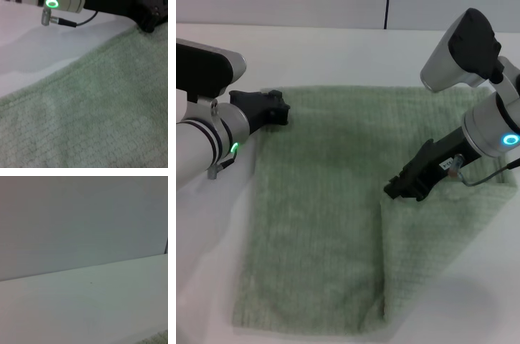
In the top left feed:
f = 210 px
* **Distance (the spot at [75, 152], the towel near [105, 115]):** 5.3 centimeters
* **the towel near [105, 115] depth:** 24.5 centimeters
* **sensor-to-spot at [121, 54] distance:** 28.4 centimeters
* **the spot at [86, 5] to the spot at [108, 109] straight line:** 12.8 centimeters
* **spatial distance the spot at [35, 130] to the spot at [63, 72]:** 8.4 centimeters
